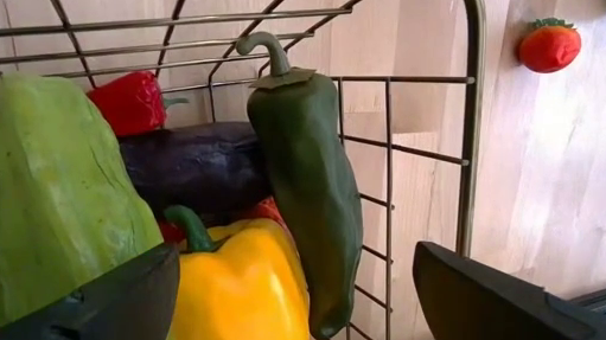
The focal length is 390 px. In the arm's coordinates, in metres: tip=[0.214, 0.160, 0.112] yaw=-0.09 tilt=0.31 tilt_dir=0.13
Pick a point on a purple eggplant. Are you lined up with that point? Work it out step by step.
Purple eggplant: pixel (195, 165)
Spot straight below the gripper: (237, 185)
Offset right in the picture ≈ -0.020 m
Offset up in the picture ≈ 0.011 m
Picture right, in the arm's axes = (cos(yaw), sin(yaw)) = (cos(-0.09), sin(-0.09)) = (0.996, -0.090)
Picture up, in the arm's axes = (-sin(yaw), cos(yaw)) = (0.090, 0.996)
Move = offset right · picture right + offset up · picture up = -0.020 · (0.996, -0.090) + 0.011 · (0.090, 0.996) = (-0.019, 0.013) m
Goal = tip + move = (0.214, 0.160) + (-0.019, 0.013) = (0.195, 0.173) m
Distance to move = √((-0.019)² + 0.013²) = 0.023 m
Lined up (within 0.02 m)? 0.023 ≥ 0.02, so no
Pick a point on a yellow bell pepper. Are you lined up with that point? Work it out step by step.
Yellow bell pepper: pixel (240, 316)
Spot straight below the gripper: (237, 185)
Offset right in the picture ≈ -0.013 m
Offset up in the picture ≈ -0.034 m
Picture right, in the arm's axes = (cos(yaw), sin(yaw)) = (cos(-0.09), sin(-0.09)) = (0.996, -0.090)
Picture up, in the arm's axes = (-sin(yaw), cos(yaw)) = (0.090, 0.996)
Move = offset right · picture right + offset up · picture up = -0.013 · (0.996, -0.090) + (-0.034) · (0.090, 0.996) = (-0.016, -0.033) m
Goal = tip + move = (0.214, 0.160) + (-0.016, -0.033) = (0.198, 0.127) m
Distance to move = √((-0.016)² + (-0.033)²) = 0.037 m
Lined up (within 0.02 m)? 0.037 ≥ 0.02, so no
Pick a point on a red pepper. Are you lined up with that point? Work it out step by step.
Red pepper: pixel (129, 101)
Spot straight below the gripper: (237, 185)
Offset right in the picture ≈ -0.046 m
Offset up in the picture ≈ 0.040 m
Picture right, in the arm's axes = (cos(yaw), sin(yaw)) = (cos(-0.09), sin(-0.09)) = (0.996, -0.090)
Picture up, in the arm's axes = (-sin(yaw), cos(yaw)) = (0.090, 0.996)
Move = offset right · picture right + offset up · picture up = -0.046 · (0.996, -0.090) + 0.040 · (0.090, 0.996) = (-0.042, 0.044) m
Goal = tip + move = (0.214, 0.160) + (-0.042, 0.044) = (0.172, 0.204) m
Distance to move = √((-0.042)² + 0.044²) = 0.061 m
Lined up (within 0.02 m)? 0.061 ≥ 0.02, so no
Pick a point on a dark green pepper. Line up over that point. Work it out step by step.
Dark green pepper: pixel (293, 103)
Spot straight below the gripper: (237, 185)
Offset right in the picture ≈ 0.013 m
Offset up in the picture ≈ 0.040 m
Picture right, in the arm's axes = (cos(yaw), sin(yaw)) = (cos(-0.09), sin(-0.09)) = (0.996, -0.090)
Picture up, in the arm's axes = (-sin(yaw), cos(yaw)) = (0.090, 0.996)
Move = offset right · picture right + offset up · picture up = 0.013 · (0.996, -0.090) + 0.040 · (0.090, 0.996) = (0.017, 0.039) m
Goal = tip + move = (0.214, 0.160) + (0.017, 0.039) = (0.231, 0.199) m
Distance to move = √(0.017² + 0.039²) = 0.043 m
Lined up before moving (within 0.02 m)? 0.043 ≥ 0.02, so no
